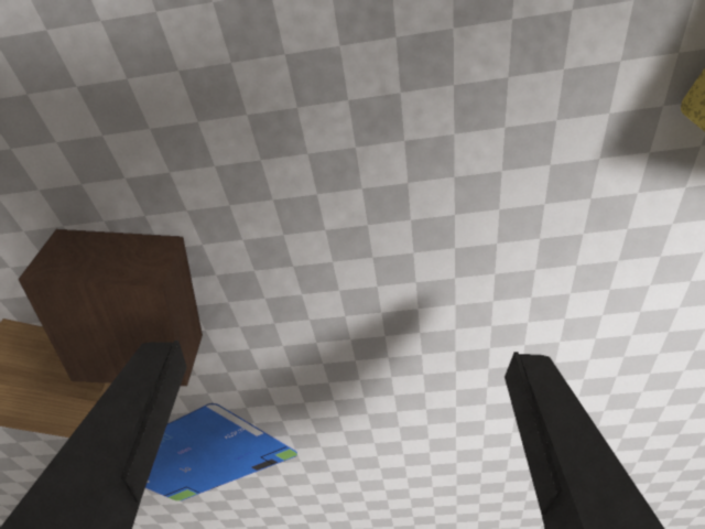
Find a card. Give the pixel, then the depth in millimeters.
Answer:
[210,453], 222 millimeters

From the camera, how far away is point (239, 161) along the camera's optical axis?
0.403 ft

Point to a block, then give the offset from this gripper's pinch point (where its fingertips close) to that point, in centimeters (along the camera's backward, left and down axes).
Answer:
(40, 384), offset (-3.5, 9.7, 1.5)

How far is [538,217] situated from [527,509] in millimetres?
204

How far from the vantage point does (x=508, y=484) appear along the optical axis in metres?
0.25

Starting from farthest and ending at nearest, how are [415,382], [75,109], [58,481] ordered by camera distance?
1. [415,382]
2. [75,109]
3. [58,481]

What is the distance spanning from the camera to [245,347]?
17.2cm

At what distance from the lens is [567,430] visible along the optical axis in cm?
9.5

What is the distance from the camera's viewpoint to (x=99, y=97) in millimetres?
112

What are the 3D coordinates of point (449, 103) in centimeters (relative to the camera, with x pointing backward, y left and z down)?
(-11.3, -2.3, -3.8)

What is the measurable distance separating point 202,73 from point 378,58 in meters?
0.04

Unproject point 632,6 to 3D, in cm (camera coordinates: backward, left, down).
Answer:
(-9.9, -5.8, -5.3)

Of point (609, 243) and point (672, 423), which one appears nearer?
point (609, 243)

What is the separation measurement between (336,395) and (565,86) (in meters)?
0.14

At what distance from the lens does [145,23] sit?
3.99 inches

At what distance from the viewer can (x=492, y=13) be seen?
0.10m

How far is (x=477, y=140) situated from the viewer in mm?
119

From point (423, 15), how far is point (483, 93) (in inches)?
0.88

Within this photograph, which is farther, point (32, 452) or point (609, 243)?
point (32, 452)
